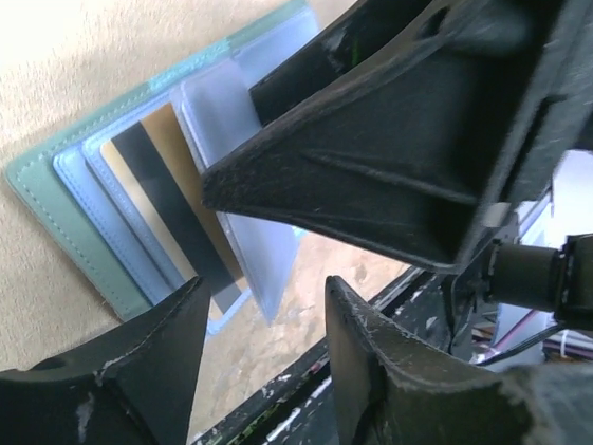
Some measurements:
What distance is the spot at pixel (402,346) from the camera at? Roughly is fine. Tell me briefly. The spot at pixel (402,346) has a depth from the camera of 8 cm.
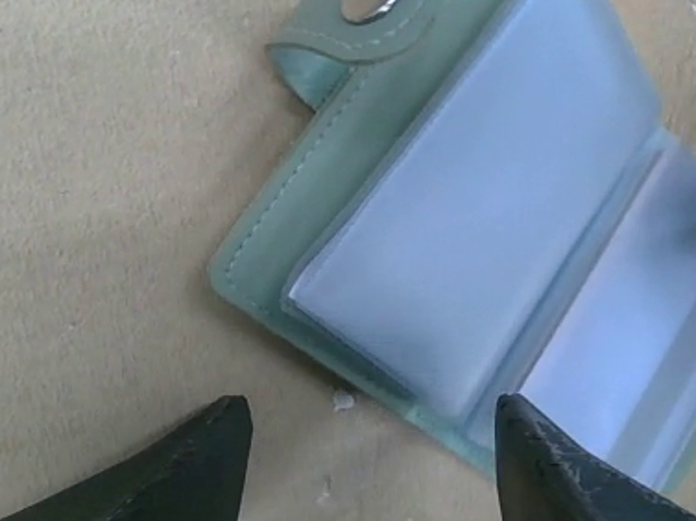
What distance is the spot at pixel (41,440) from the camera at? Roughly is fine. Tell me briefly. The spot at pixel (41,440) has a depth from the camera of 14 cm.
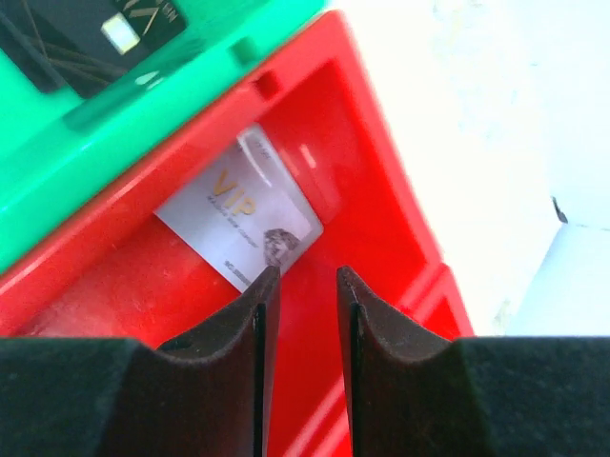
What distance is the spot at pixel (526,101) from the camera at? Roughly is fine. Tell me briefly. The spot at pixel (526,101) has a depth from the camera of 35 cm.
